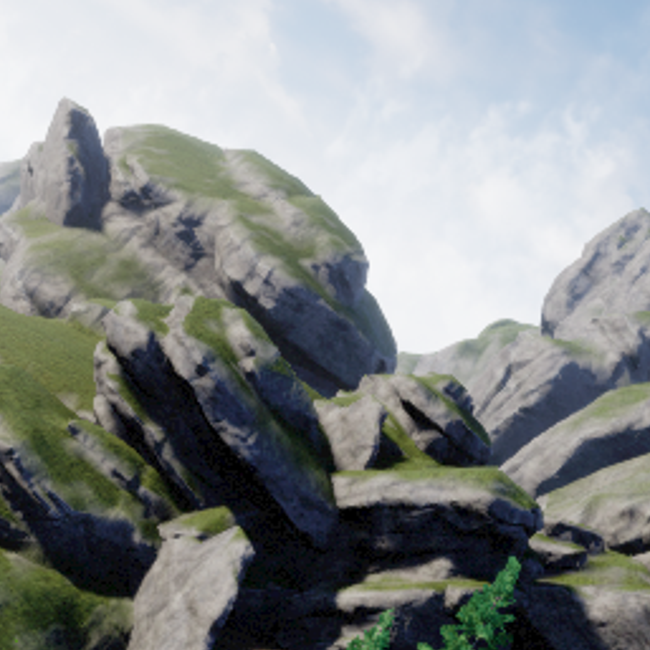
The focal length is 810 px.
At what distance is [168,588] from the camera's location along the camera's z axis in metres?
42.1

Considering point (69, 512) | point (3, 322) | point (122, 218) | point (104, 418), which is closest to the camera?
point (69, 512)

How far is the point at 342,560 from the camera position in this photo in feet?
157

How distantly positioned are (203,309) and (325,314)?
75.7 feet

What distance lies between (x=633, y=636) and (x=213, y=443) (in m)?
26.8

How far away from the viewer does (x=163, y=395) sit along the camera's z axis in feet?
162

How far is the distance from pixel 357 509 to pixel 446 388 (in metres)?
13.7

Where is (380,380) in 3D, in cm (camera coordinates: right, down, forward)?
(450, 411, 6085)

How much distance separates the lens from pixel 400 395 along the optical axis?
5661cm

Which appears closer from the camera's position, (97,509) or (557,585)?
(97,509)

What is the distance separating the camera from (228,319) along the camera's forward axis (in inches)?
2000

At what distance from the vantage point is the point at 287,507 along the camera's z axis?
1816 inches

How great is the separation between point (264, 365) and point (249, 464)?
20.6 feet

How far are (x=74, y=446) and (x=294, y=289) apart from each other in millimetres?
28586

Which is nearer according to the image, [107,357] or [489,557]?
[489,557]

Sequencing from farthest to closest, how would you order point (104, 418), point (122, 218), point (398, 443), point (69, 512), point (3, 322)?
1. point (122, 218)
2. point (3, 322)
3. point (398, 443)
4. point (104, 418)
5. point (69, 512)

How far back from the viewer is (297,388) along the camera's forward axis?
50205 millimetres

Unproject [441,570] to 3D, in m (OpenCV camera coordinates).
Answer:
(6.65, 13.51, 44.54)

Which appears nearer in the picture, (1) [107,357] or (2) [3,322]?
(1) [107,357]

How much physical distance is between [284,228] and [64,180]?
21152mm

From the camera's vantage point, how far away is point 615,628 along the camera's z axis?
45998mm

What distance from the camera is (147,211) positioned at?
79490 mm

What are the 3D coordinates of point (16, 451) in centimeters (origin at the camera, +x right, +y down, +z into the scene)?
(-1548, 641, 4371)
